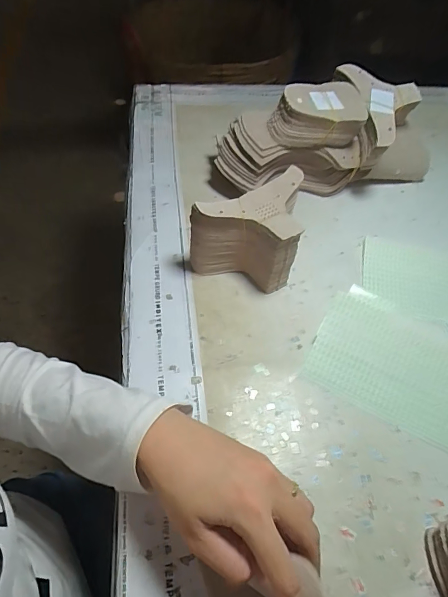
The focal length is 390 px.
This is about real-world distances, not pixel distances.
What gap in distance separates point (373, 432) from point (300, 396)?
2.67 inches

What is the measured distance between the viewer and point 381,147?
1.484 feet

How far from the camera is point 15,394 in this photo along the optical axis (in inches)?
12.28

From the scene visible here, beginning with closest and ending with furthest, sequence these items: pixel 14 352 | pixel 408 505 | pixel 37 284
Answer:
pixel 408 505 < pixel 14 352 < pixel 37 284

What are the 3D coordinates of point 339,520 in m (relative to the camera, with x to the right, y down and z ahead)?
(0.087, 0.168, 0.293)

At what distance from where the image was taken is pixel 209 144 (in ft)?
1.869

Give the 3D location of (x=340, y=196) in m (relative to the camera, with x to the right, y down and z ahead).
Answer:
(0.159, -0.140, 0.531)

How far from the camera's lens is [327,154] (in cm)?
47.4

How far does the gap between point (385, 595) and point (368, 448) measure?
100mm

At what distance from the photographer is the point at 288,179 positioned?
40.3 cm

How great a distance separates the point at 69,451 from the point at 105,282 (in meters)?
1.331

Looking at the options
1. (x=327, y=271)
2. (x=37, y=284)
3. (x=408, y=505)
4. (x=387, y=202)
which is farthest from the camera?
(x=37, y=284)

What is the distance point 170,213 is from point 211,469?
329mm

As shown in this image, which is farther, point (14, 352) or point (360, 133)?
point (360, 133)

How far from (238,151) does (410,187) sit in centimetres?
25.8

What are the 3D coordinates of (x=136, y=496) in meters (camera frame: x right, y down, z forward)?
(-0.065, 0.147, 0.289)

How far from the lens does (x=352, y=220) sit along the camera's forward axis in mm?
505

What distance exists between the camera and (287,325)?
0.398 m

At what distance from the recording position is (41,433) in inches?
11.80

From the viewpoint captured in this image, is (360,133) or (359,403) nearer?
(359,403)

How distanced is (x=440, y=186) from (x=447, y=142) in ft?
0.434

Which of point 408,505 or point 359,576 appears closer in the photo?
point 359,576

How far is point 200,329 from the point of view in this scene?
384 millimetres
